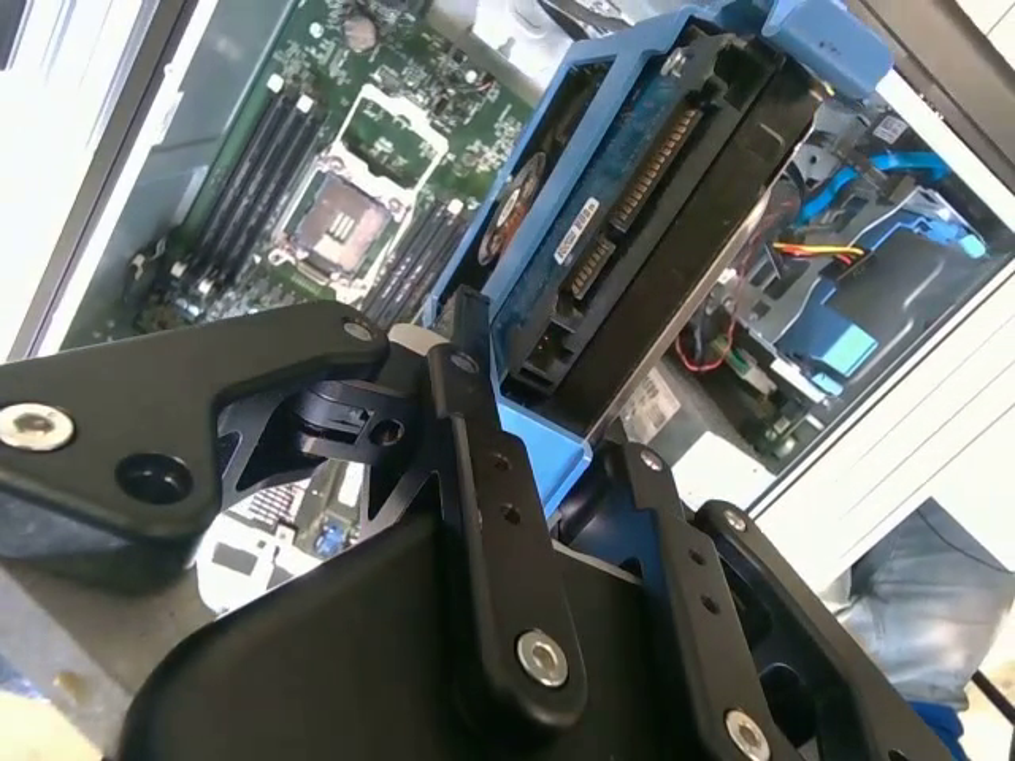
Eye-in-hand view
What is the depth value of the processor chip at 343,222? roughly 18.0 in
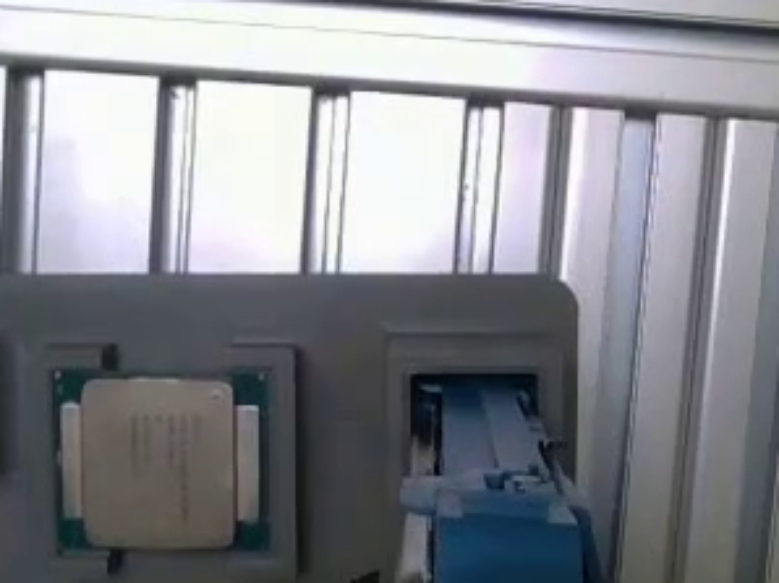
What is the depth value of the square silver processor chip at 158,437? roughly 10.0 in
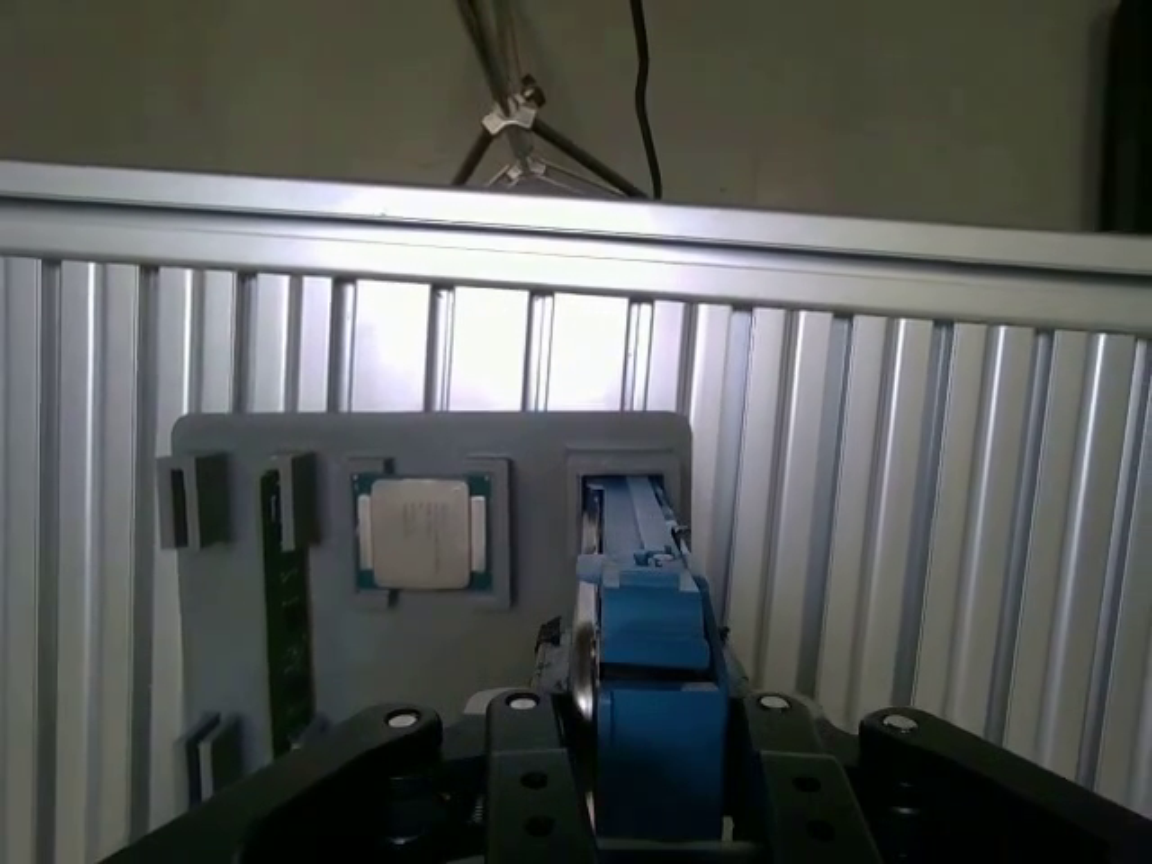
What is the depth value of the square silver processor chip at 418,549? roughly 10.8 in
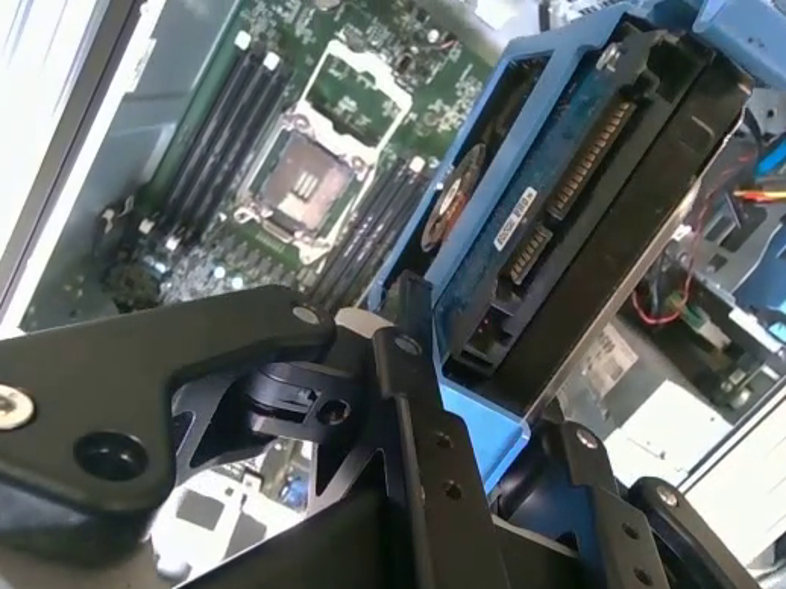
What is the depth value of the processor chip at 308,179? roughly 17.6 in
